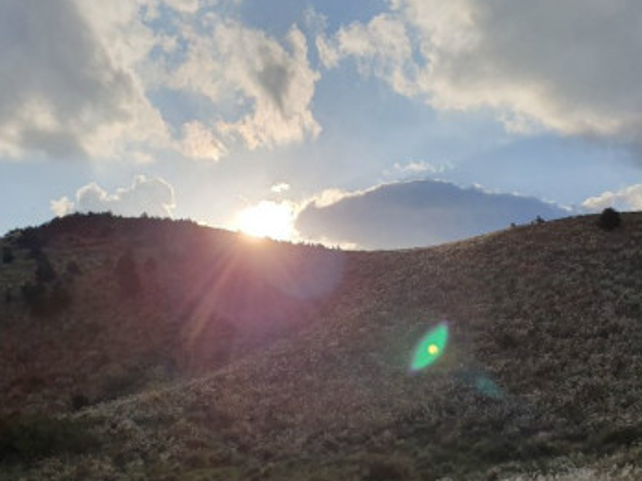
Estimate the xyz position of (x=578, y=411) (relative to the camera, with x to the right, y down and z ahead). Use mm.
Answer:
(11567, 7743, 30512)

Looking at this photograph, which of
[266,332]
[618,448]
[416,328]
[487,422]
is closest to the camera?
[618,448]

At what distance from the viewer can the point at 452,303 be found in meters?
48.1

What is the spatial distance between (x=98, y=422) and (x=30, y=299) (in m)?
25.9

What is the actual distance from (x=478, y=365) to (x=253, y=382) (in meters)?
13.4

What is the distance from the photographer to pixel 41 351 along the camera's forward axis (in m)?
51.8

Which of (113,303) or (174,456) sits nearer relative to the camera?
(174,456)

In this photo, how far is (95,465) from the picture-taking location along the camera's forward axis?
30.0m

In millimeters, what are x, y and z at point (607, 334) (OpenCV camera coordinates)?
(16325, 5415, 39046)

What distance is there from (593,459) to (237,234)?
190ft

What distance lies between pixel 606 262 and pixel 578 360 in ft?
49.2

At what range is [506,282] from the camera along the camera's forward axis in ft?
161

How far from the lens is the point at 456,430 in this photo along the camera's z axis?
99.0 ft

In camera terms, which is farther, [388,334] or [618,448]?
[388,334]

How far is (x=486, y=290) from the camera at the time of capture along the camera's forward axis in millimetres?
48854

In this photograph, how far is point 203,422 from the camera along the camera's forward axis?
118 feet

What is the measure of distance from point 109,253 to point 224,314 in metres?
19.8

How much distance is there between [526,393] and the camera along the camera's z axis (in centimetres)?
3356

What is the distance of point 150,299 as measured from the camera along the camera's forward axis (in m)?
59.8

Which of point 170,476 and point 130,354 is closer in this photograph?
point 170,476

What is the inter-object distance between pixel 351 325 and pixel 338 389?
34.6 ft

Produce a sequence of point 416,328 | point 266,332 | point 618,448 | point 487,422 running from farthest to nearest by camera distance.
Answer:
1. point 266,332
2. point 416,328
3. point 487,422
4. point 618,448

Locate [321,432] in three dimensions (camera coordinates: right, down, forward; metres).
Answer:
(0.04, 9.30, 32.81)
